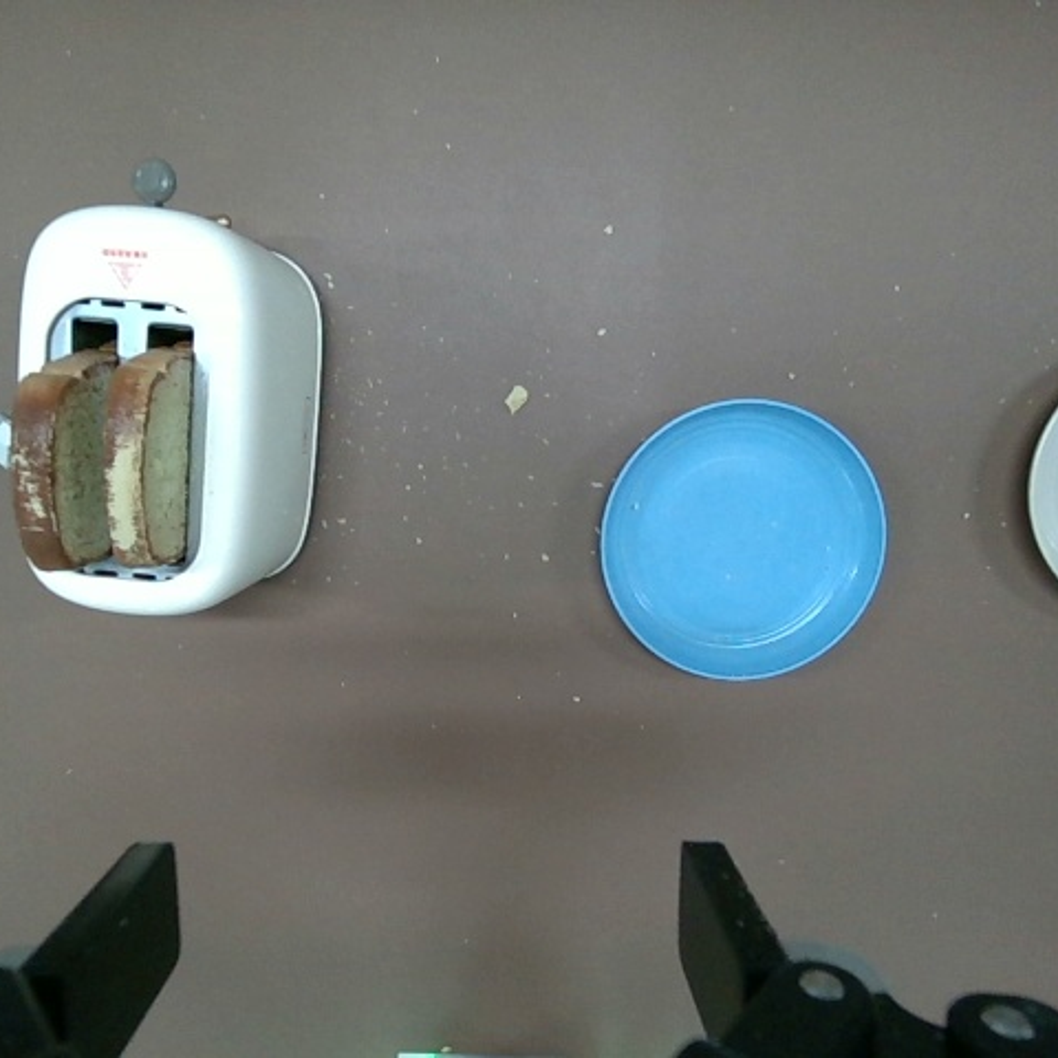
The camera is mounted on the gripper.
[request] On which side should I place a label so it sits over the grey knob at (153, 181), right or left?
1: right 2: left
[reply] 2: left
[request] Which direction of camera yaw, left or right, would bring the grey knob closer to the middle of the image?
1: right 2: left
[reply] 2: left
